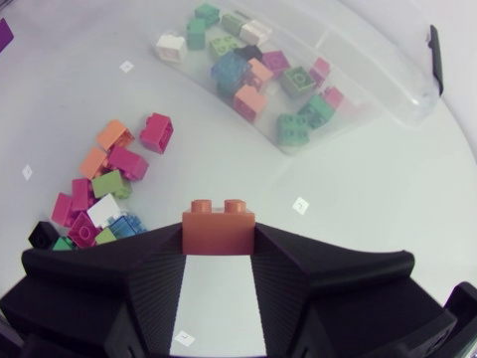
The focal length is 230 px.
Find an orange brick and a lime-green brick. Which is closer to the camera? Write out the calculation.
Orange brick: pixel (218, 229), depth ~ 9.0 cm
Lime-green brick: pixel (109, 183), depth ~ 19.5 cm
Compare the depths: 9.0 < 19.5
Answer: orange brick
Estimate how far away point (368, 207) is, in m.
0.242
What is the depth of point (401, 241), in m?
0.233
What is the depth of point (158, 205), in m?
0.225
